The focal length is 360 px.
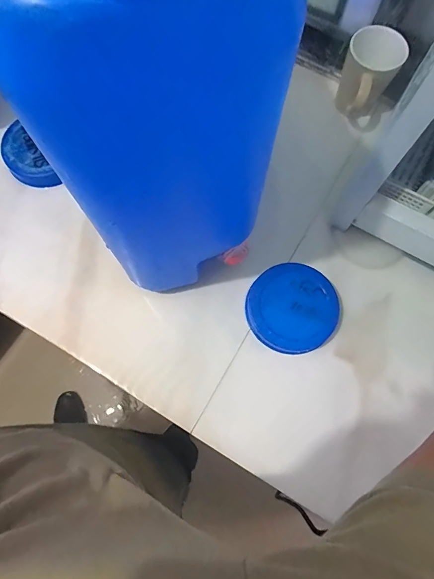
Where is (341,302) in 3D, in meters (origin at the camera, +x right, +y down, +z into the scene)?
(0.173, 0.018, 0.502)

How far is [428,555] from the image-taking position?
0.597ft

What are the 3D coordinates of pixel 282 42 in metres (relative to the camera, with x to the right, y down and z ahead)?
(0.036, -0.134, 0.197)

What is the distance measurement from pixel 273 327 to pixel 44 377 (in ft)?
3.70

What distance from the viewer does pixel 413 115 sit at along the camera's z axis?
0.33m

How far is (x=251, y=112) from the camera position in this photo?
9.66 inches

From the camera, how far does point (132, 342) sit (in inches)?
19.74

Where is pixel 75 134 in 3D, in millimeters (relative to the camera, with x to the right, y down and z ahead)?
(-94, -103, 241)

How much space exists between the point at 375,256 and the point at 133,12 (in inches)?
18.12

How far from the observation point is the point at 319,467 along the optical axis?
1.428 ft

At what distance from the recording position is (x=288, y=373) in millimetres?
478

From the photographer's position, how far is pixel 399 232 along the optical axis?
45.6 cm

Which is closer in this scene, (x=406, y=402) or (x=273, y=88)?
(x=273, y=88)

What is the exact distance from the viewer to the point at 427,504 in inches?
8.12

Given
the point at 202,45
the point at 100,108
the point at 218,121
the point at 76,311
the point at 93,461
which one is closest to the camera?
the point at 202,45

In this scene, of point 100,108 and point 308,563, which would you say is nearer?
point 308,563

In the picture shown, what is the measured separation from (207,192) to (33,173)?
0.35m

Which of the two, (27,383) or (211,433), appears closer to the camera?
(211,433)

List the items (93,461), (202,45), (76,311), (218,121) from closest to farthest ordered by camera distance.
1. (202,45)
2. (218,121)
3. (93,461)
4. (76,311)

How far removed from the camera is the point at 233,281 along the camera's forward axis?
1.680ft

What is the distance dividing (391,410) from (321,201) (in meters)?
0.31

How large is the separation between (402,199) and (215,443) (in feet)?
1.28

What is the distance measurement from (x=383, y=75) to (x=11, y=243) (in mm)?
589
